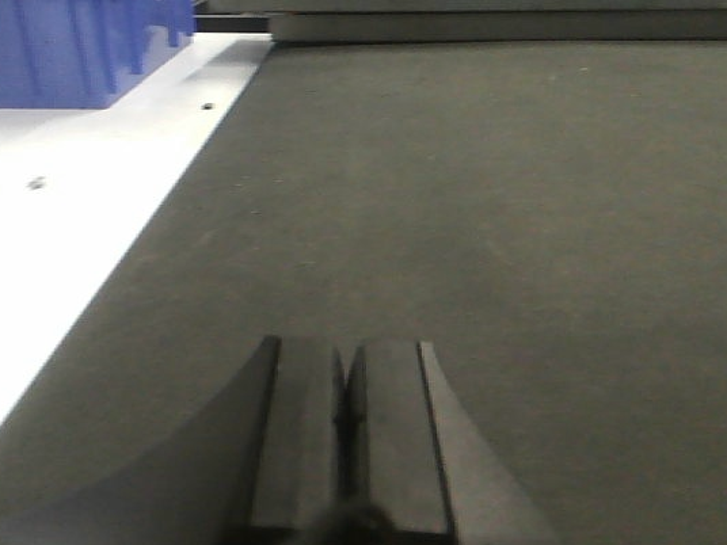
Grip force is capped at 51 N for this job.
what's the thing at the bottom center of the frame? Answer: It looks like the gripper's grey fingers, pointing out over the surface.
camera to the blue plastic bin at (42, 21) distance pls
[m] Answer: 0.737 m
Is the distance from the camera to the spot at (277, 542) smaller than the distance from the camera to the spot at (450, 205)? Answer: yes
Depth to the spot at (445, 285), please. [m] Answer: 0.408 m
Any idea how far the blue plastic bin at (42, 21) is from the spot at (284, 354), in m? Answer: 0.780 m
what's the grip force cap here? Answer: The grip force cap is 51 N.
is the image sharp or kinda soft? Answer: It's fairly soft and blurry, with little fine detail.
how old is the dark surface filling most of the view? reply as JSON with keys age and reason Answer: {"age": null, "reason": "can't tell age from a photo"}
